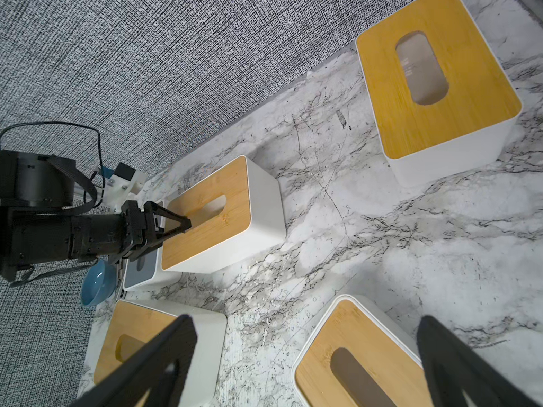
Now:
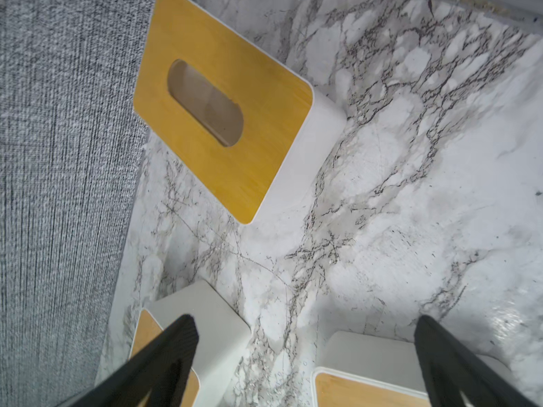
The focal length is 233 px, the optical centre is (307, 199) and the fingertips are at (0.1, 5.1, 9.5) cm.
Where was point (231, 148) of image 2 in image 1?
[418, 105]
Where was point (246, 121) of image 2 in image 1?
[447, 97]
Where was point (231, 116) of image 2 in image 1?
[432, 87]
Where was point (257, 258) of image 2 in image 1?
[338, 202]
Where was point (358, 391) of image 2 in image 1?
[370, 333]
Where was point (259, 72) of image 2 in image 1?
[485, 75]
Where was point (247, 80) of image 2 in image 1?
[470, 74]
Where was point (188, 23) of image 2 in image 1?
[450, 17]
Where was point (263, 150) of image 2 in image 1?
[445, 121]
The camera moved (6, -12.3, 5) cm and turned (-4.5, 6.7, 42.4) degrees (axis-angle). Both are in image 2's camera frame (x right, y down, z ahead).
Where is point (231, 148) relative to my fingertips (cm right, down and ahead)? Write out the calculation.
Match in image 1: (418, 105)
Lens distortion: small
With the camera's turn undone = (418, 105) rotated by (4.5, -6.7, -42.4) degrees = (294, 45)
Parallax in y = 45 - 148 = -103 px
Pixels from centre = 45 - 199 = -154 px
Depth = (focal length * move down - pixels from centre * move ahead) / parallax = (233 * (-12.3) - (-154) * 5) / (-103) = (-2865.9 - (-770)) / (-103) = -2095.9 / (-103) = 20.3 cm
Right of the camera ≈ -6.7 cm
Down from the camera ≈ -4.2 cm
Offset = (right, down, depth) - fingertips = (-6.7, -4.2, 20.3) - (0.1, 5.1, 9.5) = (-6.8, -9.3, 10.8) cm
Between the fingers? no
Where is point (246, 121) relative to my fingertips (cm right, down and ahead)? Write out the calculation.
Match in image 1: (447, 97)
Lens distortion: small
With the camera's turn undone = (447, 97) rotated by (4.5, -6.7, -42.4) degrees = (310, 20)
Parallax in y = 20 - 121 = -101 px
Pixels from centre = 20 - 199 = -179 px
Depth = (focal length * move down - pixels from centre * move ahead) / parallax = (233 * (-12.3) - (-179) * 5) / (-101) = (-2865.9 - (-895)) / (-101) = -1970.9 / (-101) = 19.5 cm
Right of the camera ≈ -5.2 cm
Down from the camera ≈ -6.1 cm
Offset = (right, down, depth) - fingertips = (-5.2, -6.1, 19.5) - (0.1, 5.1, 9.5) = (-5.3, -11.2, 10.0) cm
Between the fingers? no
